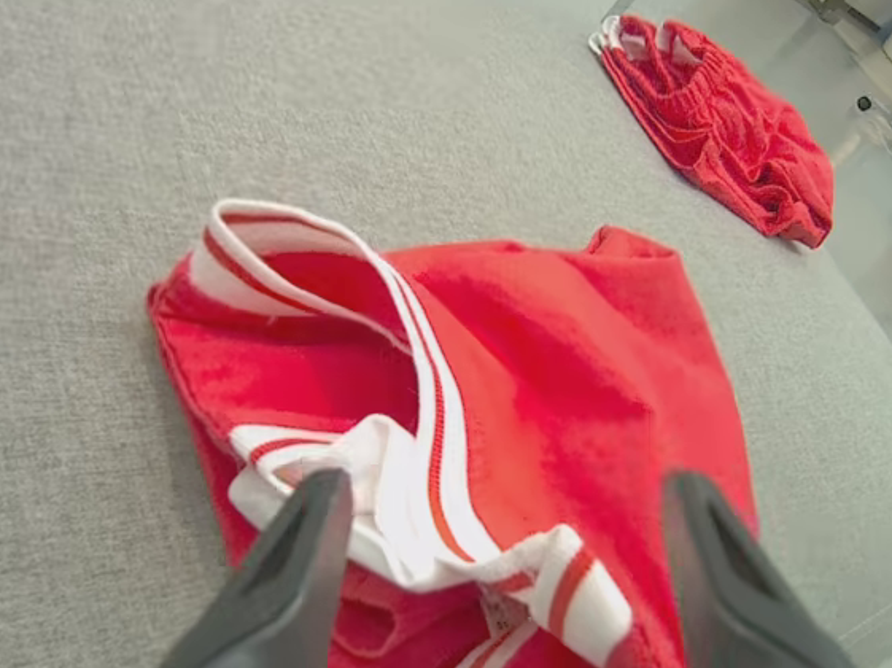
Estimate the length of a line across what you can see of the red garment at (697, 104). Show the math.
Real size ≈ 19.5 cm
Edges: (606, 25), (831, 222)
Size in pixels = √((831 − 606)² + (222 − 25)²) = 299 px
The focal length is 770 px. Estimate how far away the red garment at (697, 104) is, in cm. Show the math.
Distance = focal length × real size ÷ size in pixels = 770 × 19.5 ÷ 299 = 50.2 cm
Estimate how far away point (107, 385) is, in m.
0.18
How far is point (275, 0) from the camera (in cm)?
29.2
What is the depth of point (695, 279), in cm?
38.1
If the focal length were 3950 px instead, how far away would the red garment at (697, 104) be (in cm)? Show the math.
Distance = focal length × real size ÷ size in pixels = 3950 × 19.5 ÷ 299 = 257.6 cm
